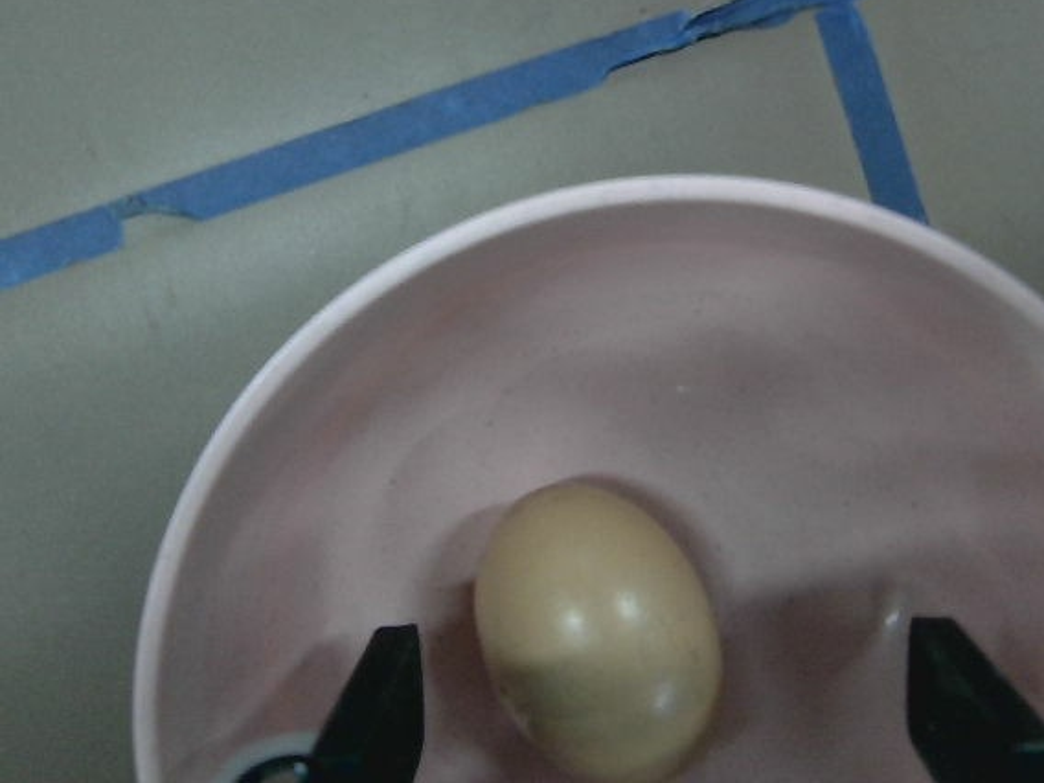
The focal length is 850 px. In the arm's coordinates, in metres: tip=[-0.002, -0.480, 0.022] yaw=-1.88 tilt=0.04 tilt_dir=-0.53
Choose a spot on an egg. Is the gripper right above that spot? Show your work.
Egg: at (598, 636)
Going straight down, the gripper lands at: (659, 649)
Offset right in the picture ≈ -0.012 m
Offset up in the picture ≈ 0.010 m
Picture right, in the arm's axes = (cos(yaw), sin(yaw)) = (cos(-1.88), sin(-1.88)) = (-0.304, -0.953)
Picture up, in the arm's axes = (-sin(yaw), cos(yaw)) = (0.953, -0.304)
Move = offset right × picture right + offset up × picture up = -0.012 × (-0.304, -0.953) + 0.010 × (0.953, -0.304) = (0.013, 0.008) m
Target = tip + move = (-0.002, -0.480) + (0.013, 0.008) = (0.011, -0.472) m
Distance to move = √(0.013² + 0.008²) = 0.015 m
Lined up (within 0.02 m)? 0.015 < 0.02, so yes
